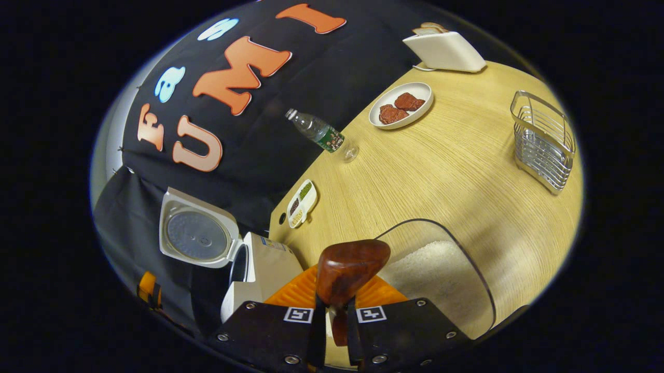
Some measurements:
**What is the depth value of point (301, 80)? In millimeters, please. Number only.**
504

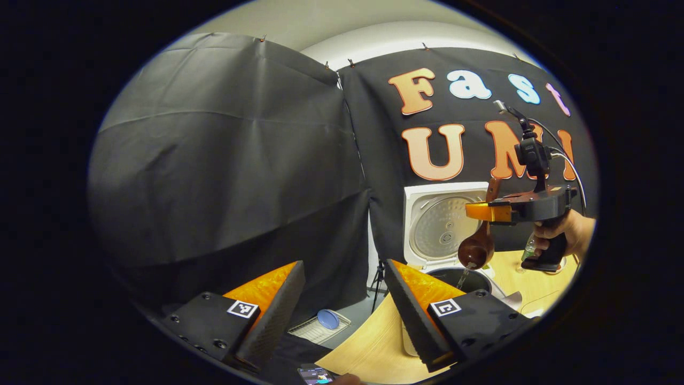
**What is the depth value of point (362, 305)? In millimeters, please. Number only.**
1167

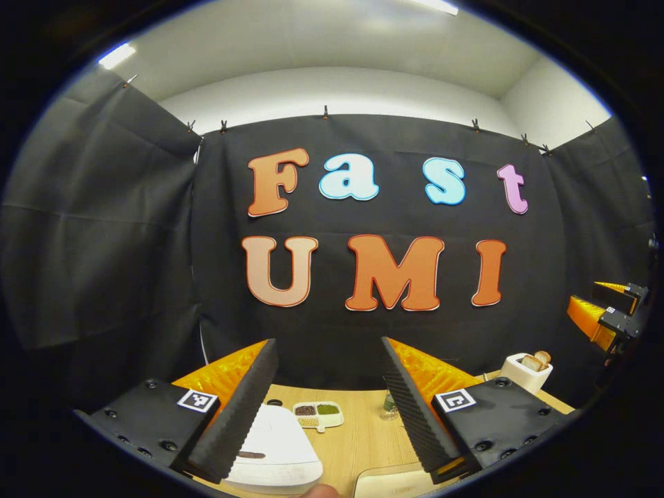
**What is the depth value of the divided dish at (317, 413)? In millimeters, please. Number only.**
537

